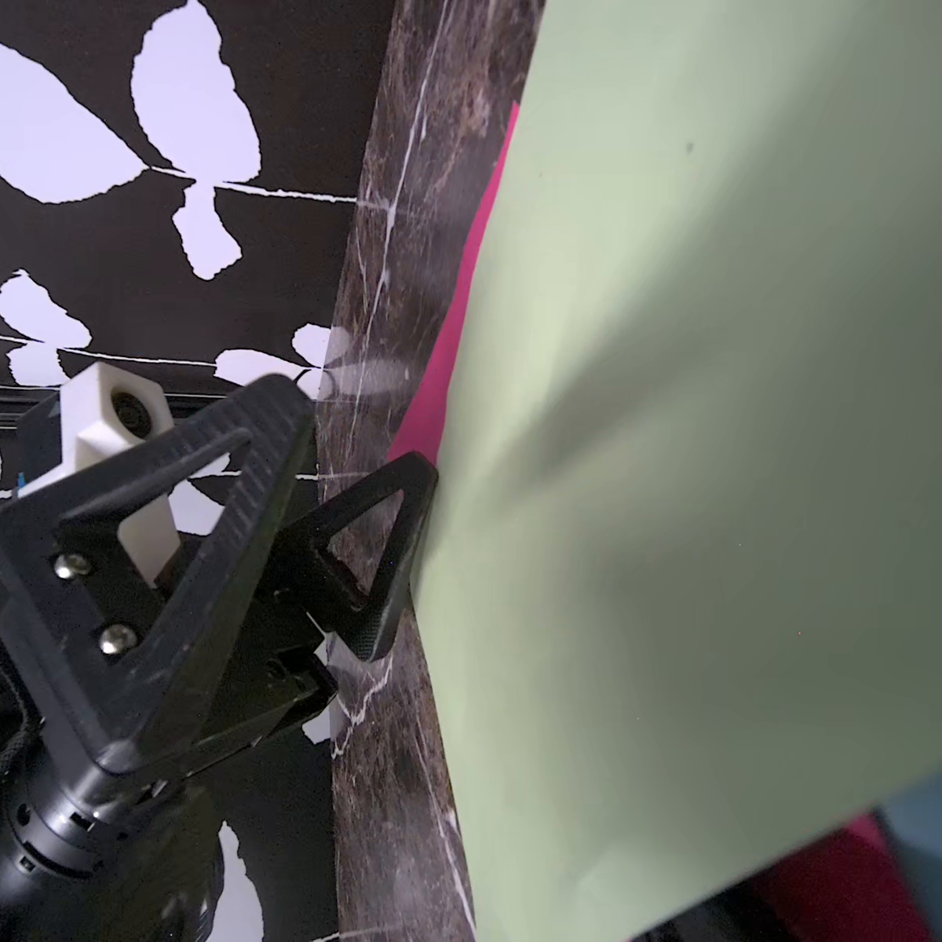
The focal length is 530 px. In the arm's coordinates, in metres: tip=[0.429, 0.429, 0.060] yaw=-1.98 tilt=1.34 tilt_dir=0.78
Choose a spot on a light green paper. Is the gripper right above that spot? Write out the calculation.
Light green paper: at (768, 266)
Going straight down, the gripper lands at: (614, 754)
Offset right in the image ≈ 0.026 m
Offset up in the image ≈ 0.080 m
Image right, in the arm's axes = (cos(yaw), sin(yaw)) = (cos(-1.98), sin(-1.98)) = (-0.398, -0.917)
Image up, in the arm's axes = (-sin(yaw), cos(yaw)) = (0.917, -0.398)
Move = offset right × image right + offset up × image up = 0.026 × (-0.398, -0.917) + 0.080 × (0.917, -0.398) = (0.063, -0.056) m
Goal = tip + move = (0.429, 0.429) + (0.063, -0.056) = (0.492, 0.373) m
Distance to move = √(0.063² + (-0.056)²) = 0.084 m
Lined up (within 0.02 m)? 0.084 ≥ 0.02, so no
